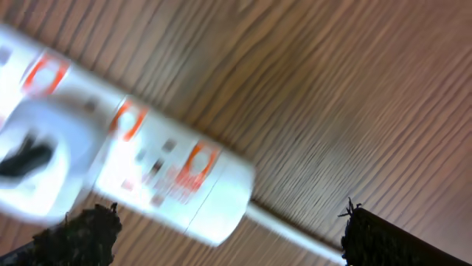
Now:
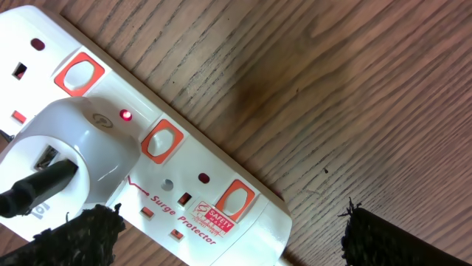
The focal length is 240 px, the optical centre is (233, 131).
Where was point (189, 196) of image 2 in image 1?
[159, 165]
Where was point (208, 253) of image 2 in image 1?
[185, 212]
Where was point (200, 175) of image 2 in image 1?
[164, 146]
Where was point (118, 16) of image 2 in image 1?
[69, 25]
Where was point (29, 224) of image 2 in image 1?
[24, 205]
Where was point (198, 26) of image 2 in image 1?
[139, 21]
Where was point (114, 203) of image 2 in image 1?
[97, 184]
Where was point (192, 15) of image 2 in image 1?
[132, 12]
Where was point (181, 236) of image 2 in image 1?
[160, 201]
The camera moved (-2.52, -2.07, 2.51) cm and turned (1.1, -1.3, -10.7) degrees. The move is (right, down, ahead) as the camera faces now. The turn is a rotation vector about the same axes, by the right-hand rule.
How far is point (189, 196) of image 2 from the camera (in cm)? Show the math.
Match in image 1: (159, 165)
Lens distortion: small
With the camera's turn undone = (159, 165) rotated by (-1.1, 1.3, 10.7) degrees = (159, 156)
Shift in y = 156 - 196 = -40 px
Pixels from centre = 156 - 131 = 25 px
Depth = (focal length · move down - pixels from centre · move ahead) / shift = (240 · (-2.07) - 25 · 2.51) / (-40) = (-496.8 - 62.75) / (-40) = -559.55 / (-40) = 14.0 cm
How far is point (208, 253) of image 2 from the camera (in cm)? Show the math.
Match in image 1: (185, 212)
Lens distortion: small
With the camera's turn undone = (185, 212) rotated by (-1.1, 1.3, 10.7) degrees = (176, 207)
Shift in y = 207 - 253 = -46 px
Pixels from centre = 207 - 131 = 76 px
Depth = (focal length · move down - pixels from centre · move ahead) / shift = (240 · (-2.07) - 76 · 2.51) / (-46) = (-496.8 - 190.76) / (-46) = -687.56 / (-46) = 14.9 cm
